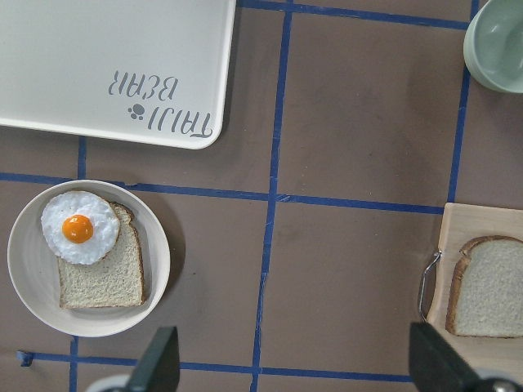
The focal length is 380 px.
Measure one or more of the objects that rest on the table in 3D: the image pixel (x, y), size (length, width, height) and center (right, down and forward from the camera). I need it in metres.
1. white plate: [32, 267], [0.196, 0.195, 0.024], [-0.215, 0.079, 0.484] m

